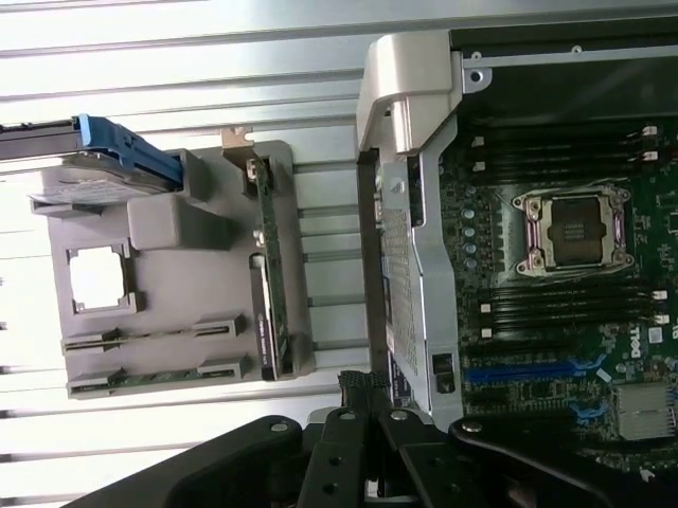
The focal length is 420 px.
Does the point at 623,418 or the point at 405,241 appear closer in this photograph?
the point at 405,241

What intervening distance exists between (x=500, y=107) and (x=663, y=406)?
290mm

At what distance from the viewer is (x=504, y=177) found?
0.351m

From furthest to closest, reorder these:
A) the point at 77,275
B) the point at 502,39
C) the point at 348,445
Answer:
1. the point at 77,275
2. the point at 502,39
3. the point at 348,445

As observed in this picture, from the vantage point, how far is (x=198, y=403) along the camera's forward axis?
37.0 centimetres

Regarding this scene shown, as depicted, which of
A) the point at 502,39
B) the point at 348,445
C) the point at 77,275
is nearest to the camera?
the point at 348,445

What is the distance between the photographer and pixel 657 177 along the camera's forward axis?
0.355 metres

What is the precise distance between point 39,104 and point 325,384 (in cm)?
35.7

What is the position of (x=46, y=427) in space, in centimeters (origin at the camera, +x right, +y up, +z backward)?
(-26.3, -15.1, -37.1)

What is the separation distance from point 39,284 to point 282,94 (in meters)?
0.274

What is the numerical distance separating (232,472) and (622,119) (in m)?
0.401

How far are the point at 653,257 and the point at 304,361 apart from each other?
314 millimetres

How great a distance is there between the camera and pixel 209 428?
0.371 m

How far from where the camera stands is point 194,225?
0.256 metres

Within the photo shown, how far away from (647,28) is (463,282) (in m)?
0.205

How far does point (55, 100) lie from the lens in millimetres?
367

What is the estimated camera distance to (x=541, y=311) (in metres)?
0.354

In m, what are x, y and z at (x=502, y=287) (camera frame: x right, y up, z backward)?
(0.140, -0.024, -0.353)

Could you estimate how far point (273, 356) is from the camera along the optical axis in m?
0.293

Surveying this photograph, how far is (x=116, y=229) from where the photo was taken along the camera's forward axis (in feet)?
1.181

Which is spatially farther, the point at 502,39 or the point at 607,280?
the point at 607,280

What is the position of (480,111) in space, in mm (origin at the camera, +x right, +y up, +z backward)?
(107, 111, -312)
